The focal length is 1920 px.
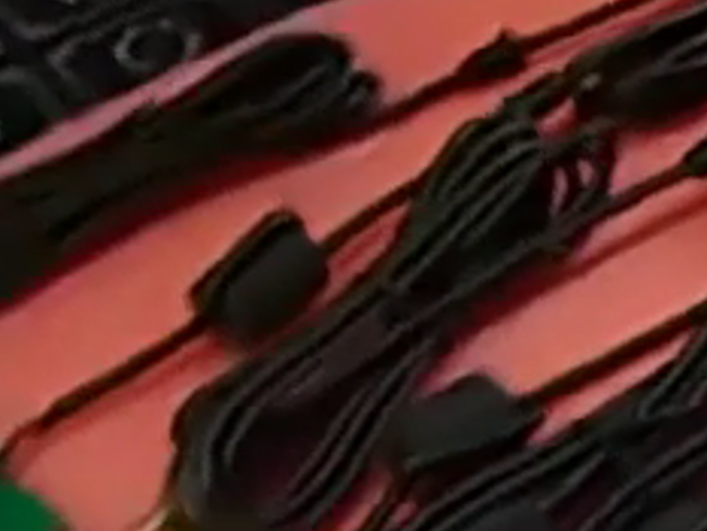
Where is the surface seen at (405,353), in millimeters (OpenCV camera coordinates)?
(12, 20, 446)

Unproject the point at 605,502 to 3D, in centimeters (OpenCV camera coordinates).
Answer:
(5.4, 5.1, 40.7)

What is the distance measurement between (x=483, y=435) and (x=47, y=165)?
0.459 ft

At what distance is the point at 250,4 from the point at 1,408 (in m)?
0.404

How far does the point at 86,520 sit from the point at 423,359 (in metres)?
0.084

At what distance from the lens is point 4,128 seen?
78.1 centimetres

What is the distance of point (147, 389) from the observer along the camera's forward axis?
1.497ft

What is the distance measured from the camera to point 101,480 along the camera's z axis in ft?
1.467

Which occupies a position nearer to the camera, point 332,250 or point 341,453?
point 341,453

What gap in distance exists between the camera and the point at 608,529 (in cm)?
40.4

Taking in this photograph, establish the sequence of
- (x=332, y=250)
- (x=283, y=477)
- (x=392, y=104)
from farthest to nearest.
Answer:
(x=392, y=104), (x=332, y=250), (x=283, y=477)

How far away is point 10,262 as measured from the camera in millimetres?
482

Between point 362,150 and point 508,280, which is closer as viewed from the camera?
point 508,280

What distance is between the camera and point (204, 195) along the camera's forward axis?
0.498m

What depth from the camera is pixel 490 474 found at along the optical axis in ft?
1.348

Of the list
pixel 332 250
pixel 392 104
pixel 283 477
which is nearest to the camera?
pixel 283 477

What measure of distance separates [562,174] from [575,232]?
0.025m

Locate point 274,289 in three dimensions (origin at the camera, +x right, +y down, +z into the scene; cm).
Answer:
(-1.9, 0.6, 46.4)

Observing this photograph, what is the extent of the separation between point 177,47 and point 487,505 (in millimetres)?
457

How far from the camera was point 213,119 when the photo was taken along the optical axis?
1.649ft

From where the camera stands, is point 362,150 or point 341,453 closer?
point 341,453

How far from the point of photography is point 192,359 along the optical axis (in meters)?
0.459

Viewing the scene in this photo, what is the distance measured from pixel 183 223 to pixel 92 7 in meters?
0.355
